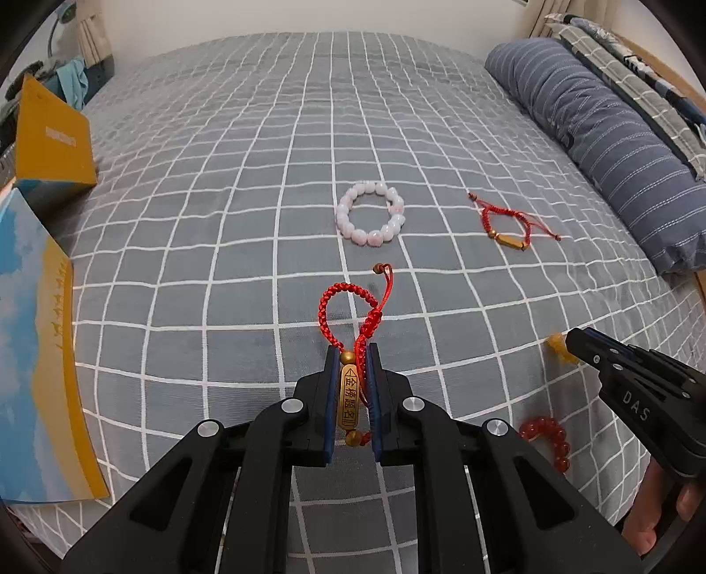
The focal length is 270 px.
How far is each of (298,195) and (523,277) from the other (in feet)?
0.724

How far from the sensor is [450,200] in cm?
25.6

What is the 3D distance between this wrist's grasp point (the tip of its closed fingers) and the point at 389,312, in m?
0.060

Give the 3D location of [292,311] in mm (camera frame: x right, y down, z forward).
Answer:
(-38, 14, 174)

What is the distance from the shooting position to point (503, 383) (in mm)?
164

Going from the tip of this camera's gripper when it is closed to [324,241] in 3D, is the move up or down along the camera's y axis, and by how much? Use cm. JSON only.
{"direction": "up", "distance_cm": 7.2}

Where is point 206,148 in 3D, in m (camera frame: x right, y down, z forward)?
(-0.186, -0.182, 0.278)

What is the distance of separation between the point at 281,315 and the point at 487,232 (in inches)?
7.96

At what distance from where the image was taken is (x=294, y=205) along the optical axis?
0.748 ft

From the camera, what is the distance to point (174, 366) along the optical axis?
0.146 m

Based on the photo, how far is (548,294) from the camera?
8.16 inches

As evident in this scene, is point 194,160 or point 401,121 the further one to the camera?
point 401,121

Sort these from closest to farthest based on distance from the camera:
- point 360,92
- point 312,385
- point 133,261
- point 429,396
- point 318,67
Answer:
point 312,385 < point 429,396 < point 133,261 < point 360,92 < point 318,67

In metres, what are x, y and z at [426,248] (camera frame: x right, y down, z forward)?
(0.062, -0.034, 0.216)

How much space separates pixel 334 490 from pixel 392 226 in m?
0.195

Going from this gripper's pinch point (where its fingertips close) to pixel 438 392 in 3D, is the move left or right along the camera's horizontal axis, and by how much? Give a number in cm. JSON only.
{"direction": "right", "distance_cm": 5.6}

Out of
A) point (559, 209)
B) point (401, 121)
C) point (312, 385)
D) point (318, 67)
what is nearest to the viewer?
point (312, 385)

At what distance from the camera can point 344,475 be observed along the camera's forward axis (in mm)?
129

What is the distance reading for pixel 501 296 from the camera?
0.200 metres

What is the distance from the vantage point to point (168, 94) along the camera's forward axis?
0.423 meters

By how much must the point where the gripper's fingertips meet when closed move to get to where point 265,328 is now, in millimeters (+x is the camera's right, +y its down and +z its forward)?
(-54, -10, 36)

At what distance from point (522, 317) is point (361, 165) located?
22.1cm

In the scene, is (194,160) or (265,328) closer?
(265,328)

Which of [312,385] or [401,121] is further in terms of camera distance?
[401,121]

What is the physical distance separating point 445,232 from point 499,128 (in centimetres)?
41.7

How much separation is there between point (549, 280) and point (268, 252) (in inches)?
10.23

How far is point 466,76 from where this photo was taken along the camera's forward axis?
0.587m
